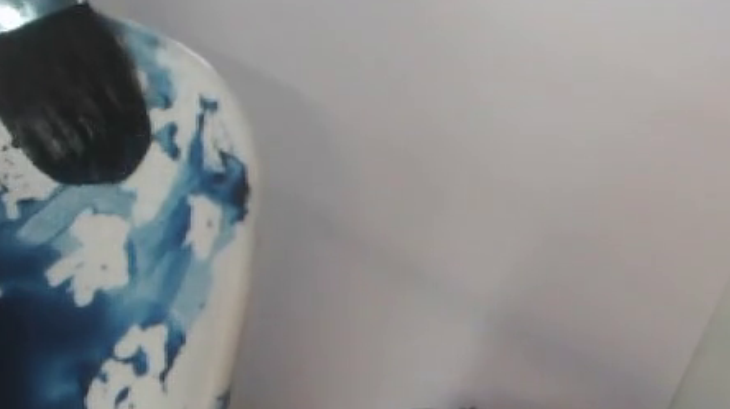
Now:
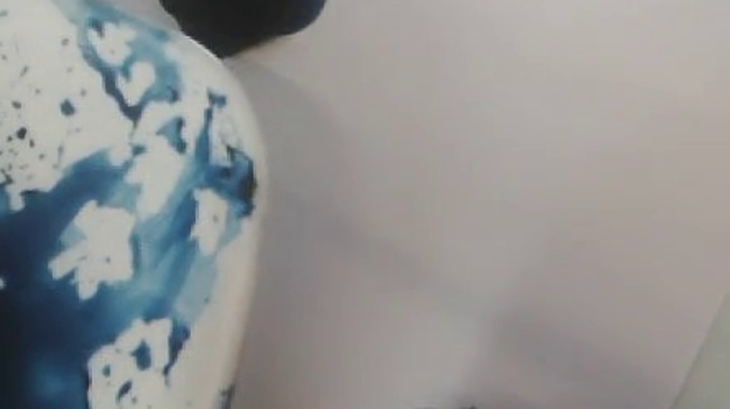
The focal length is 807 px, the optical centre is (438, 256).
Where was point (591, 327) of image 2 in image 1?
[588, 325]
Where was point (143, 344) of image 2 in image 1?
[140, 350]
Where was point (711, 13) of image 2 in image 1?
[704, 8]
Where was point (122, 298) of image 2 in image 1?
[118, 304]
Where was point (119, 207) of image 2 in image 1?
[114, 214]
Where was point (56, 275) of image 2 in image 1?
[53, 283]
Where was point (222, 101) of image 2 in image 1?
[214, 106]
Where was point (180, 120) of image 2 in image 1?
[172, 126]
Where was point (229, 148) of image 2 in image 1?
[221, 153]
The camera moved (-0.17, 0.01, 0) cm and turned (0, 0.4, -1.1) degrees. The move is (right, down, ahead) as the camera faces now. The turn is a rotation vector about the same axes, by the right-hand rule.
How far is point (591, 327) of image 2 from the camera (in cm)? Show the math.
In image 1: (588, 325)
Lens distortion: small
Without the rotation = (588, 325) rotated by (0, -0.4, 1.1) degrees = (581, 328)
Parallax in x = 581 - 591 = -10 px
Pixels from centre = 581 - 438 = 143 px
Depth = (focal length * move right - pixels from centre * move ahead) / parallax = (807 * (-0.17) - 143 * 0) / (-10) = (-137.19 - 0) / (-10) = -137.19 / (-10) = 13.7 cm
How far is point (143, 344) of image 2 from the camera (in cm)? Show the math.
In image 1: (140, 350)
Lens distortion: small
Without the rotation = (140, 350) rotated by (0, -0.4, 1.1) degrees = (132, 344)
Parallax in x = 132 - 143 = -11 px
Pixels from centre = 132 - 438 = -306 px
Depth = (focal length * move right - pixels from centre * move ahead) / parallax = (807 * (-0.17) - (-306) * 0) / (-11) = (-137.19 - 0) / (-11) = -137.19 / (-11) = 12.5 cm
